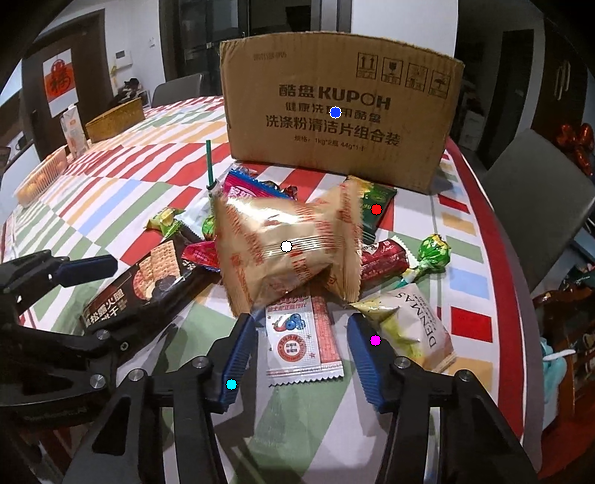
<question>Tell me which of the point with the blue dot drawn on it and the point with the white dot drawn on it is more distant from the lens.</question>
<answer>point with the blue dot drawn on it</answer>
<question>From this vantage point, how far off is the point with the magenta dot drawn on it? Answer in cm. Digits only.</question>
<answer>8.9</answer>
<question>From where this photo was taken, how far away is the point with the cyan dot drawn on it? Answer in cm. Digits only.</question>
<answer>7.1</answer>
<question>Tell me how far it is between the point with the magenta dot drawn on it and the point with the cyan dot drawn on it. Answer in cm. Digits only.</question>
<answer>6.1</answer>
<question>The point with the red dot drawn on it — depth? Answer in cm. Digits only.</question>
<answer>18.0</answer>
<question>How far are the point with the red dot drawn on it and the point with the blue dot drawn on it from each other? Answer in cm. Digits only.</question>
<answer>9.8</answer>
